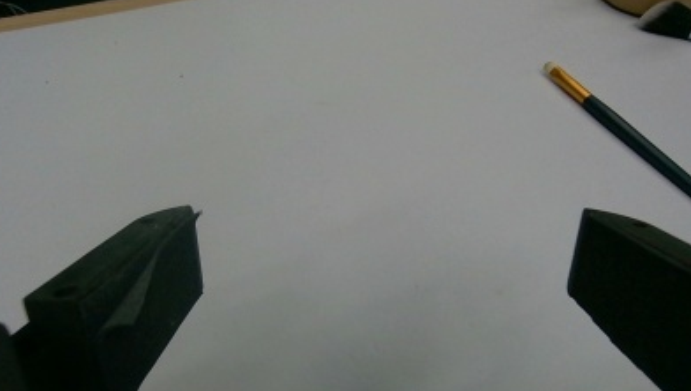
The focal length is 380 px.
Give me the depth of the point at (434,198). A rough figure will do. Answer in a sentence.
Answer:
In this image, the depth of the point at (434,198) is roughly 19 centimetres.
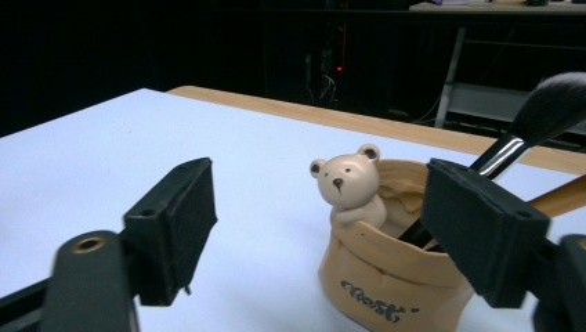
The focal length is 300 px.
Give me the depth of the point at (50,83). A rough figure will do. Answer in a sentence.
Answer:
In this image, the depth of the point at (50,83) is roughly 101 centimetres.
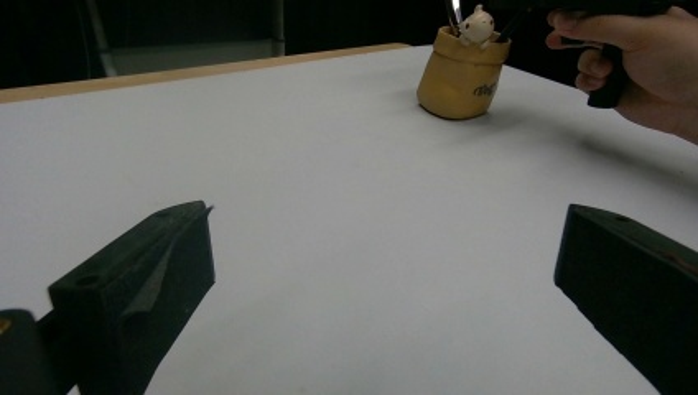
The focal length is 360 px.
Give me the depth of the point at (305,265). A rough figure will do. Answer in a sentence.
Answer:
In this image, the depth of the point at (305,265) is roughly 20 centimetres.
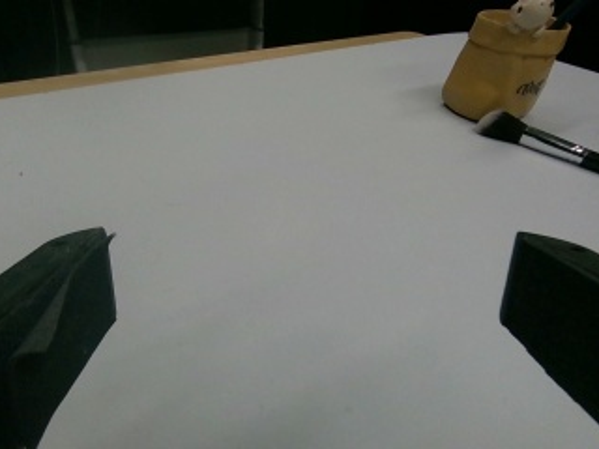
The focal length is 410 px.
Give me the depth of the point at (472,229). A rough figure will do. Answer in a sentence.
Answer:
In this image, the depth of the point at (472,229) is roughly 25 centimetres.
